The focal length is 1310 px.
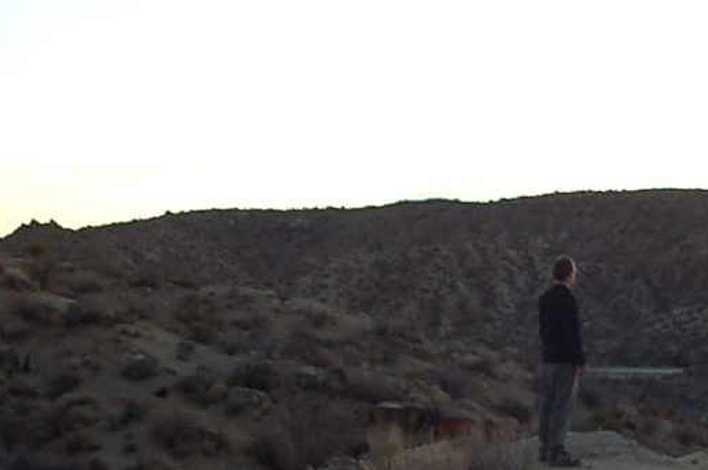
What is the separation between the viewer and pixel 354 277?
69193 millimetres

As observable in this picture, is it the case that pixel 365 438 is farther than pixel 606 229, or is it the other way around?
pixel 606 229

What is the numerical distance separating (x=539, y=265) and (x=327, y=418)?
160 feet

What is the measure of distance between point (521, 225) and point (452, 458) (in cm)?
6649

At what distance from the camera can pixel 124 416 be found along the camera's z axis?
2436cm

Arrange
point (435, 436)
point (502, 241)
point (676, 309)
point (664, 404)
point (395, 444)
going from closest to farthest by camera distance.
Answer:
1. point (395, 444)
2. point (435, 436)
3. point (664, 404)
4. point (676, 309)
5. point (502, 241)

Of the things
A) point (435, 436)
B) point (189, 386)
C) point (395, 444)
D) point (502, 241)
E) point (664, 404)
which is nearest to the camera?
point (395, 444)

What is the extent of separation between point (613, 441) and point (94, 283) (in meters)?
20.1

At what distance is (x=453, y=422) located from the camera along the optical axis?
20579mm

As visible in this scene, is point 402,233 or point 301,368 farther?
point 402,233

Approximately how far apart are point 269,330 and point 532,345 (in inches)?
955

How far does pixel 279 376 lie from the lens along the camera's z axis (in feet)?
90.4

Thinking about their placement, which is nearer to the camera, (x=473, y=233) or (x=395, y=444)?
(x=395, y=444)

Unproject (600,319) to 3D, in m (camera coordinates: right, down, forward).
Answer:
(12.49, 4.29, 65.37)

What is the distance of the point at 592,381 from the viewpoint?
36578mm

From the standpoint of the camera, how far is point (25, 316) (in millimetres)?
28954

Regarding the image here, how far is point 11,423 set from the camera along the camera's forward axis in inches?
915

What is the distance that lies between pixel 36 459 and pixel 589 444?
9.59 m

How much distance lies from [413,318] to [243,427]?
3911 centimetres

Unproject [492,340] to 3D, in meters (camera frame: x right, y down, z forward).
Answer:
(6.36, 4.84, 59.70)

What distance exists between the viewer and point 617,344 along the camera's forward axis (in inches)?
2342

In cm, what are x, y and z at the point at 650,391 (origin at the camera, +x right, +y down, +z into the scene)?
(1016, 538, 4396)

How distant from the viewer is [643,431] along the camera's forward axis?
2582 centimetres
